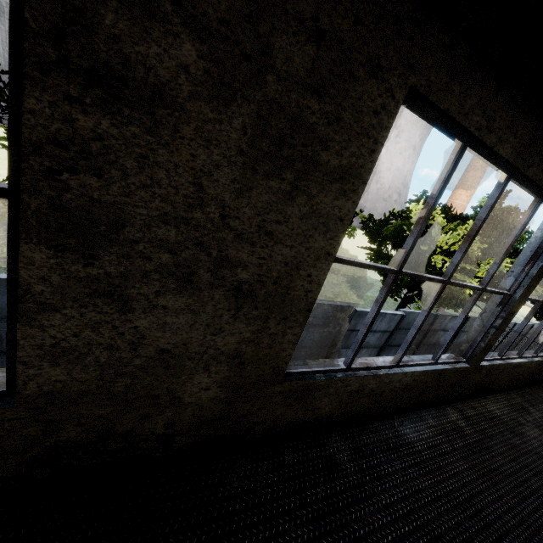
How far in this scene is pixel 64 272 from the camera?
1.48 meters

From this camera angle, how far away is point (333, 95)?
165cm

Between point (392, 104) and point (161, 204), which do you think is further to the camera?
point (392, 104)

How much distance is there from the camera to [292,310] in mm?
2309

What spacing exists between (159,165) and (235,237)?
0.61 metres

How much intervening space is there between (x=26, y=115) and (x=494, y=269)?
4725 millimetres

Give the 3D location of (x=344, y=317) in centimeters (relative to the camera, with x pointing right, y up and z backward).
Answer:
(276, -174, -1023)

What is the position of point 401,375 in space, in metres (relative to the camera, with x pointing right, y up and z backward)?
(1.76, -1.41, -3.67)

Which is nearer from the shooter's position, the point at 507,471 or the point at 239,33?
the point at 239,33

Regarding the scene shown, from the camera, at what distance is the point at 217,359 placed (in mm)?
2207

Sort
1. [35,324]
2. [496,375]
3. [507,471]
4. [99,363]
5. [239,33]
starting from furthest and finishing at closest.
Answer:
[496,375] > [507,471] > [99,363] > [35,324] > [239,33]

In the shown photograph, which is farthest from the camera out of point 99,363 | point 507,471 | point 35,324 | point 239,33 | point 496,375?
point 496,375

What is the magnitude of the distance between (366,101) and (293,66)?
556 mm

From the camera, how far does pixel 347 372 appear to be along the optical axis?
3201 millimetres

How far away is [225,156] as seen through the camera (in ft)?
5.10

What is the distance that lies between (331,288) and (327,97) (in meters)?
22.3

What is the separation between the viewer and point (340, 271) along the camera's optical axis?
29.7 m

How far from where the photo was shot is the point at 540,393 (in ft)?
22.1

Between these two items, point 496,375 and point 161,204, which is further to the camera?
point 496,375

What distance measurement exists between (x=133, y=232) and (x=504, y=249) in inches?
169

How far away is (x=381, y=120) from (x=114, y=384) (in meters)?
2.61

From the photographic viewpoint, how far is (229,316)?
6.78ft

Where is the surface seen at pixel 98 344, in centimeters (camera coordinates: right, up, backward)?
(-111, -46, -174)
